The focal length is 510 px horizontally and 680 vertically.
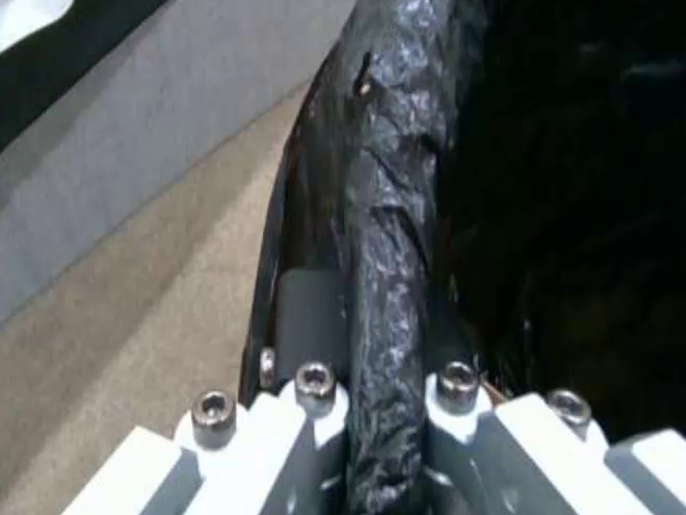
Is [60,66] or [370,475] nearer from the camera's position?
[370,475]

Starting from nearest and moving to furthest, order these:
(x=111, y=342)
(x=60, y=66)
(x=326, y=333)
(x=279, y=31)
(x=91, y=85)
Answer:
1. (x=326, y=333)
2. (x=60, y=66)
3. (x=91, y=85)
4. (x=111, y=342)
5. (x=279, y=31)

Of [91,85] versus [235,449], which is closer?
[235,449]

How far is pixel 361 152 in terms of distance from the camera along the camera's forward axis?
0.107 metres

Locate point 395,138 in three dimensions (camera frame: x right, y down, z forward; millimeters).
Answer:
(11, -18, 107)

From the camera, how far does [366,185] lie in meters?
0.104

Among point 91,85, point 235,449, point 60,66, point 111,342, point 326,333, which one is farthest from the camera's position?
point 111,342

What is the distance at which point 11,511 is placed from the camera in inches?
16.14

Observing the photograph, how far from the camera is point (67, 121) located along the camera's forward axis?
1.372 ft

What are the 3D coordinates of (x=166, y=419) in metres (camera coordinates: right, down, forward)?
(-0.165, 0.113, 0.462)

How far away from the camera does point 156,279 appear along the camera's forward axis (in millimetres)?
526

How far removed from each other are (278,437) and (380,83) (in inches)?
2.38

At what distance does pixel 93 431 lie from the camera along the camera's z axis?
0.448m

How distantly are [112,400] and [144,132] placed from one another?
0.656ft

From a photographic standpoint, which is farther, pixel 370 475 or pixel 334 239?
pixel 334 239

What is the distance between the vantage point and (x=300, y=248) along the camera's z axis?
13.0 cm

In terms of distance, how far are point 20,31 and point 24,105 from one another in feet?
0.288

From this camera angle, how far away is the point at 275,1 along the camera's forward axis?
556 mm

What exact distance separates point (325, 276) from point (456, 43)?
51 millimetres

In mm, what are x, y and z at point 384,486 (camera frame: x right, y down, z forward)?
(7, 29, 87)

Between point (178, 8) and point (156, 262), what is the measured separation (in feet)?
0.651

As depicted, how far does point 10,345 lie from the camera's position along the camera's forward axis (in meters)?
0.473

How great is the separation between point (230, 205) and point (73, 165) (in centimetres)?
17.7
